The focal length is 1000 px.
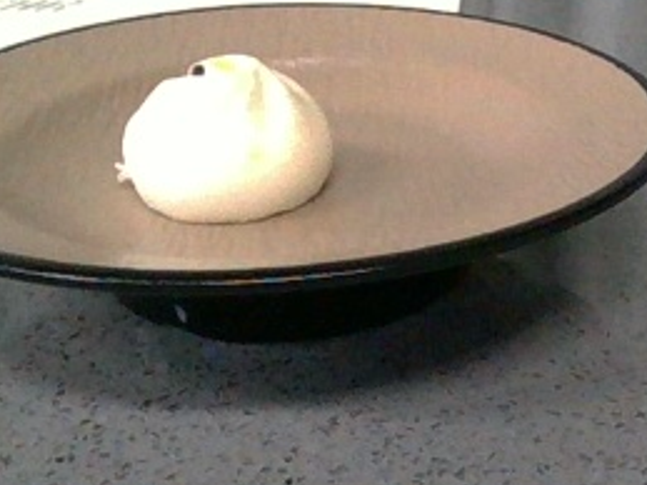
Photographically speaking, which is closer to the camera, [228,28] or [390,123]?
[390,123]

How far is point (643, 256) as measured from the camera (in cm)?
30.1

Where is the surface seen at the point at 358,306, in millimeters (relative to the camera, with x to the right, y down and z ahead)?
(10, 18, 279)

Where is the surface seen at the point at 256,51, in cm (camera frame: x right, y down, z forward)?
(-2.3, -6.9, 37.9)

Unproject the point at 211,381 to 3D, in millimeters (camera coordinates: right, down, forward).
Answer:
(-27, 35, 251)

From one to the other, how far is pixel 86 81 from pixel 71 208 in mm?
63

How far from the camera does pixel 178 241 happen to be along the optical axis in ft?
0.913

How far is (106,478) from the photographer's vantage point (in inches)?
8.62

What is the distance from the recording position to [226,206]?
27.6 cm

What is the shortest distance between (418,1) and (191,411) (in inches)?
16.31

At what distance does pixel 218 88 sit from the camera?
0.274 m

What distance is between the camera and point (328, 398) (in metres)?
0.241

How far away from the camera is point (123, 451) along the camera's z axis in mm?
228

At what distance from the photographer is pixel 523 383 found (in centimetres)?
24.1

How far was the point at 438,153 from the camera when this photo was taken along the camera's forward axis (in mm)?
324

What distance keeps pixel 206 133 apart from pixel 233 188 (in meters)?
0.016

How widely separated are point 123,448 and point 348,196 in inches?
4.20

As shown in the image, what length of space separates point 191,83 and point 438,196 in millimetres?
77

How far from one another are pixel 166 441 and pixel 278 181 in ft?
0.264
